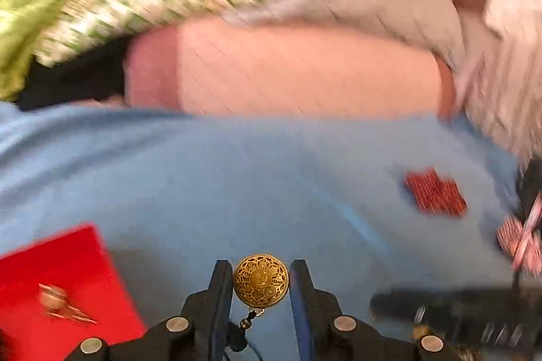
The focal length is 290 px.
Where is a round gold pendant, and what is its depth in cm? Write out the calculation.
Position in the image: (262, 279)
Opposite edges: (261, 254), (261, 308)
Span in pixels = 308 - 254 = 54 px
Actual span ~ 2.3 cm
Depth = focal length * actual span / span in pixels = 290 * 2.3 / 54 = 12.4 cm
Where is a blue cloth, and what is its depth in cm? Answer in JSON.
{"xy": [179, 193], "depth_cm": 31.2}
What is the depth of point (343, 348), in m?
0.071
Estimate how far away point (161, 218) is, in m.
0.278
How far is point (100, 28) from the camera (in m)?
0.382
